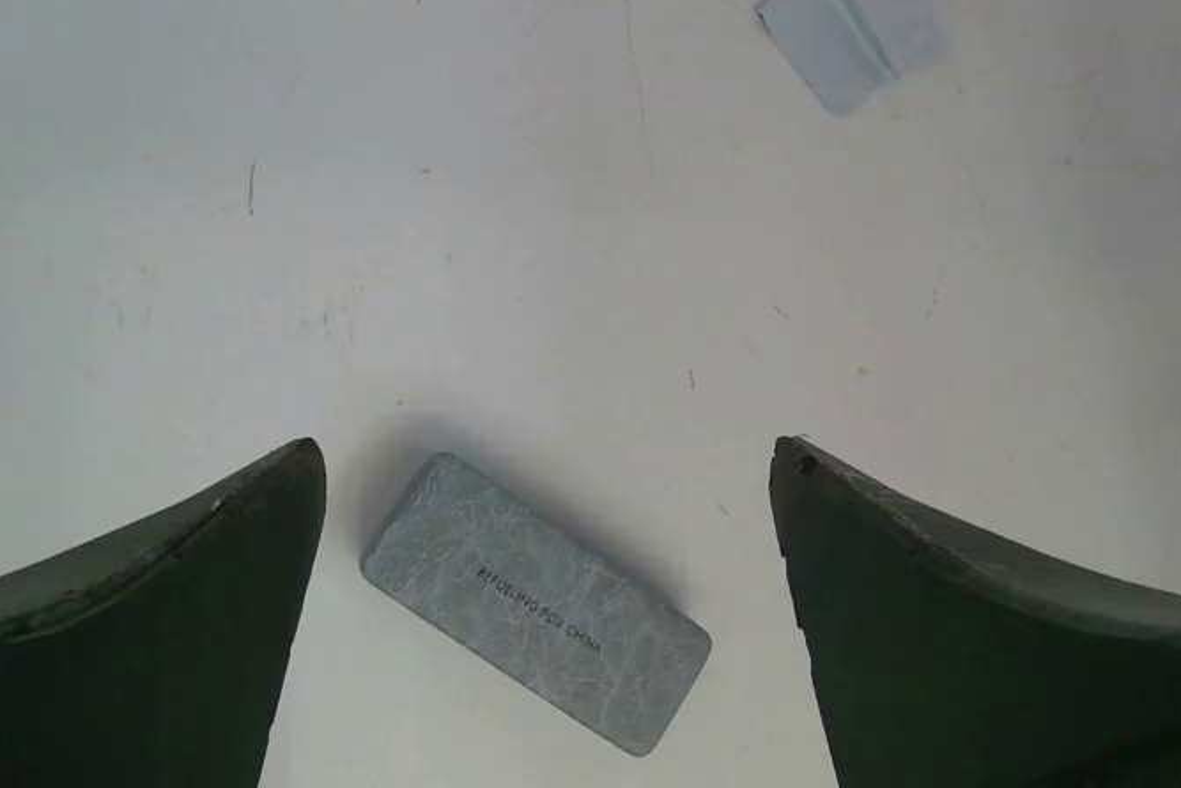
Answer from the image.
Actual length of the grey case, please. Report lengths in centimeters. Digits only. -> 16.2
Looking at this photo, what's the depth of the grey case? Report lengths in centimeters. Digits only. -> 34.1
Give me the width of the grey case, please. Report lengths in centimeters. Digits only. -> 6.5
